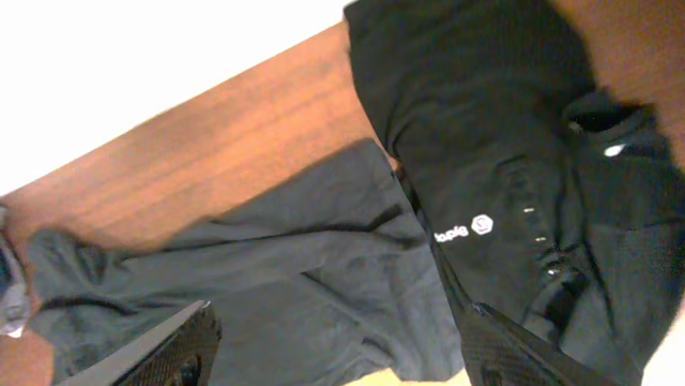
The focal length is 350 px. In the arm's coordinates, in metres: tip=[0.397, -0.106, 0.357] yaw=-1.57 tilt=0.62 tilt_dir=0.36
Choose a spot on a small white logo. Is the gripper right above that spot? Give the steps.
Small white logo: at (482, 224)
Spot straight below the gripper: (409, 260)
Error right in the picture ≈ 0.089 m
Error up in the picture ≈ 0.045 m
Picture right, in the arm's axes = (cos(yaw), sin(yaw)) = (cos(-1.57), sin(-1.57)) = (0.001, -1.000)
Picture up, in the arm's axes = (-sin(yaw), cos(yaw)) = (1.000, 0.001)
Move = error right · picture right + error up · picture up = 0.089 · (0.001, -1.000) + 0.045 · (1.000, 0.001) = (0.045, -0.089) m
New position = tip + move = (0.397, -0.106) + (0.045, -0.089) = (0.442, -0.195) m
Distance to move = √(0.045² + (-0.089)²) = 0.100 m
Lined up (within 0.02 m)? 0.100 ≥ 0.02, so no
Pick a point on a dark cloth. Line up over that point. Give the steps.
Dark cloth: at (546, 177)
Spot straight below the gripper: (409, 260)
Error right in the picture ≈ 0.165 m
Error up in the picture ≈ 0.102 m
Picture right, in the arm's axes = (cos(yaw), sin(yaw)) = (cos(-1.57), sin(-1.57)) = (0.001, -1.000)
Picture up, in the arm's axes = (-sin(yaw), cos(yaw)) = (1.000, 0.001)
Move = error right · picture right + error up · picture up = 0.165 · (0.001, -1.000) + 0.102 · (1.000, 0.001) = (0.102, -0.165) m
New position = tip + move = (0.397, -0.106) + (0.102, -0.165) = (0.499, -0.271) m
Distance to move = √(0.102² + (-0.165)²) = 0.194 m
Lined up before the move (within 0.02 m)? 0.194 ≥ 0.02, so no
